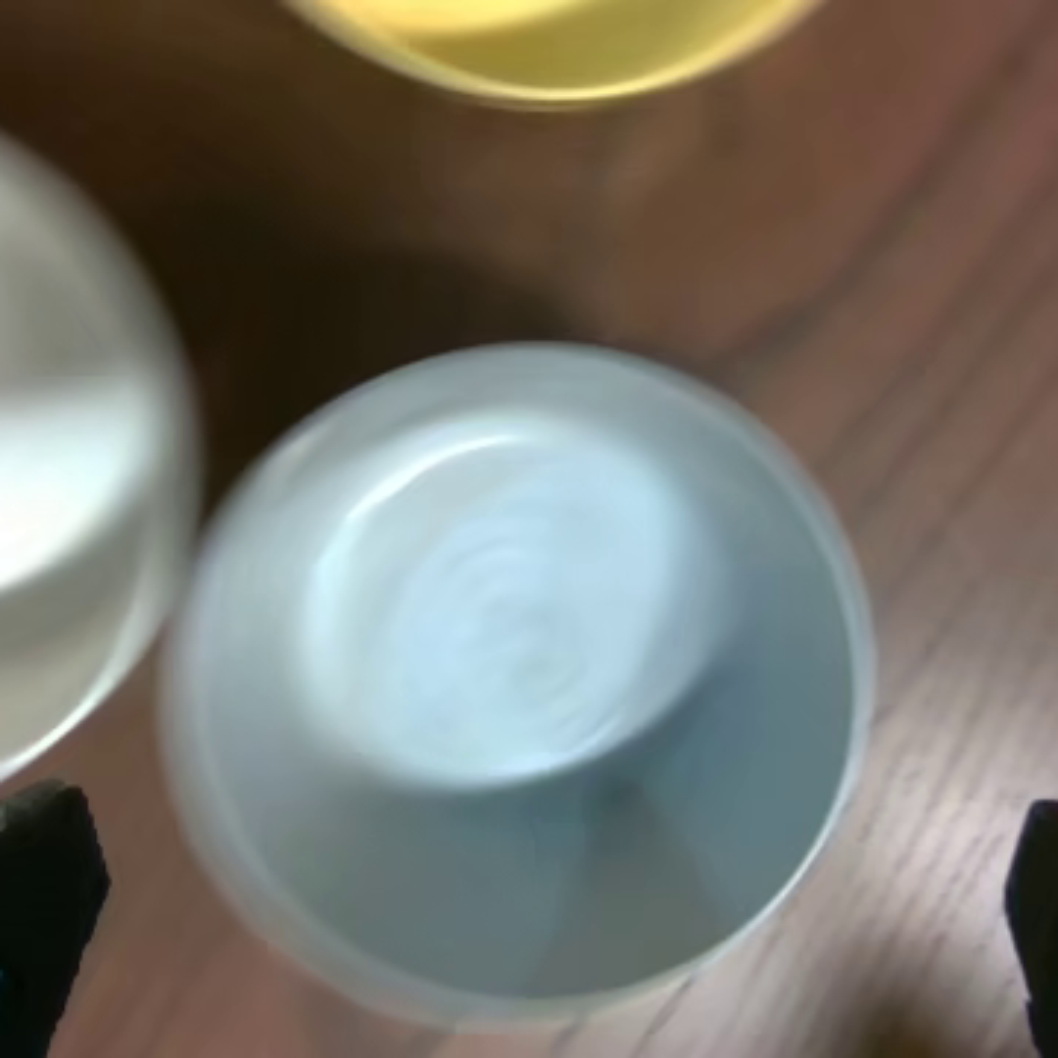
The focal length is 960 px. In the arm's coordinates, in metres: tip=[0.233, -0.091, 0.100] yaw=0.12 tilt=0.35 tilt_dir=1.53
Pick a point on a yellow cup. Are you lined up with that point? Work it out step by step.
Yellow cup: pixel (527, 54)
Spot straight below the gripper: (513, 644)
Offset right in the picture: about 0.002 m
Offset up in the picture: about 0.121 m
Picture right, in the arm's axes = (cos(yaw), sin(yaw)) = (cos(0.12), sin(0.12)) = (0.993, 0.120)
Picture up, in the arm's axes = (-sin(yaw), cos(yaw)) = (-0.120, 0.993)
Move = offset right * picture right + offset up * picture up = 0.002 * (0.993, 0.120) + 0.121 * (-0.120, 0.993) = (-0.013, 0.120) m
Target = tip + move = (0.233, -0.091) + (-0.013, 0.120) = (0.220, 0.029) m
Length of the move = sqrt((-0.013)^2 + 0.120^2) = 0.121 m
Lined up (within 0.02 m)? 0.121 >= 0.02, so no
